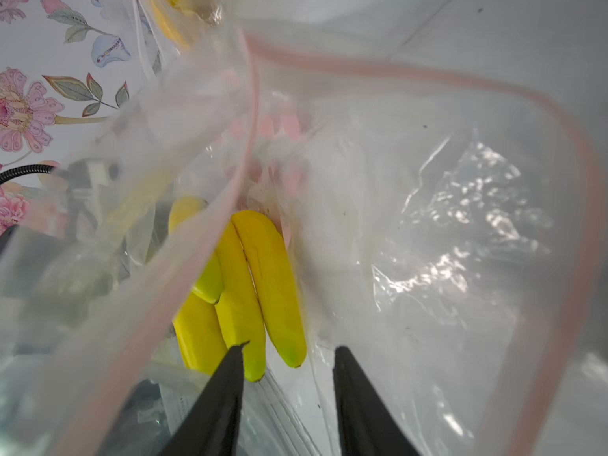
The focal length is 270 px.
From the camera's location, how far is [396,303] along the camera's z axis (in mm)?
152

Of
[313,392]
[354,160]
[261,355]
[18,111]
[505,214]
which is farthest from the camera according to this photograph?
[18,111]

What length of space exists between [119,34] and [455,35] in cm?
73.6

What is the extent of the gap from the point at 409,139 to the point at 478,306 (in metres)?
0.07

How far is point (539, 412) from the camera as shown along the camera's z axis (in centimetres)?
10.9

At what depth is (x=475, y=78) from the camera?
0.330 feet

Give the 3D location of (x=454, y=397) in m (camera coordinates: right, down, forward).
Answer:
(0.071, 0.075, 0.135)

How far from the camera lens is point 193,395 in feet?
0.82

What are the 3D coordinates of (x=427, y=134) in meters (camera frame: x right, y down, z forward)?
(0.054, -0.039, 0.119)

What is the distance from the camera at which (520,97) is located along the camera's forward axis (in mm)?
92

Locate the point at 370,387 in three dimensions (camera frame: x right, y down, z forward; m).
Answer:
(0.018, 0.041, 0.077)

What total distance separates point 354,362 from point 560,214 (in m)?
0.08

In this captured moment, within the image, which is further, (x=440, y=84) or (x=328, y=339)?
(x=328, y=339)

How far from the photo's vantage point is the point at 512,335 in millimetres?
110

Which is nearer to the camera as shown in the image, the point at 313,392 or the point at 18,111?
the point at 313,392

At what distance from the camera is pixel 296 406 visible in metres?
0.28

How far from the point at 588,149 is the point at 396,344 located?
0.382 feet

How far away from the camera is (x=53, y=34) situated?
0.49 metres

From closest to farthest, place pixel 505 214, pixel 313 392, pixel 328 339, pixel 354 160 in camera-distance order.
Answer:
pixel 505 214, pixel 354 160, pixel 328 339, pixel 313 392

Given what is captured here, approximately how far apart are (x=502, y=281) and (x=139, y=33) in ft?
2.50

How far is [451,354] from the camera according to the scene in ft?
0.43

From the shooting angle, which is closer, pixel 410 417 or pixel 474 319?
pixel 474 319

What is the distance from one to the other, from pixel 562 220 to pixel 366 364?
0.13 metres
